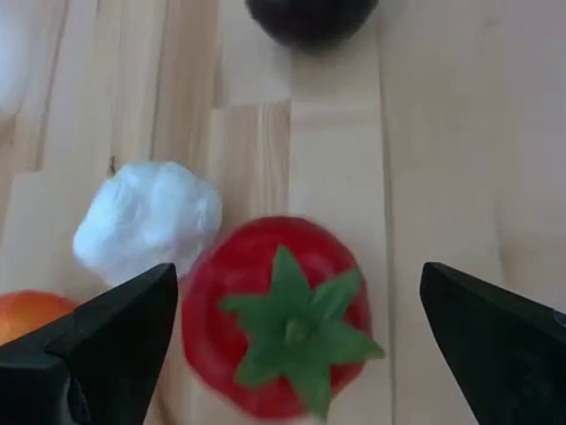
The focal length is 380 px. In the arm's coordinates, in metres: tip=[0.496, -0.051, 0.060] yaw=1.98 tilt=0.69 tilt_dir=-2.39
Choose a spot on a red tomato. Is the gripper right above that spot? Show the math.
Red tomato: at (278, 318)
Spot straight below the gripper: (299, 283)
Gap right in the image ≈ -0.005 m
Gap up in the image ≈ -0.010 m
Image right, in the arm's axes = (cos(yaw), sin(yaw)) = (cos(1.98), sin(1.98)) = (-0.398, 0.917)
Image up, in the arm's axes = (-sin(yaw), cos(yaw)) = (-0.917, -0.398)
Move = gap right × image right + gap up × image up = -0.005 × (-0.398, 0.917) + (-0.010) × (-0.917, -0.398) = (0.011, -0.001) m
Goal = tip + move = (0.496, -0.051) + (0.011, -0.001) = (0.507, -0.052) m
Distance to move = √(0.011² + (-0.001)²) = 0.011 m
Lined up (within 0.02 m)? 0.011 < 0.02, so yes
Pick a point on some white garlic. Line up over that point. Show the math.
White garlic: at (145, 222)
Spot straight below the gripper: (299, 283)
Gap right in the image ≈ -0.062 m
Gap up in the image ≈ 0.027 m
Image right, in the arm's axes = (cos(yaw), sin(yaw)) = (cos(1.98), sin(1.98)) = (-0.398, 0.917)
Image up, in the arm's axes = (-sin(yaw), cos(yaw)) = (-0.917, -0.398)
Move = gap right × image right + gap up × image up = -0.062 × (-0.398, 0.917) + 0.027 × (-0.917, -0.398) = (0.000, -0.068) m
Goal = tip + move = (0.496, -0.051) + (0.000, -0.068) = (0.496, -0.119) m
Distance to move = √(0.000² + (-0.068)²) = 0.068 m
Lined up to begin with (within 0.02 m)? 0.068 ≥ 0.02, so no
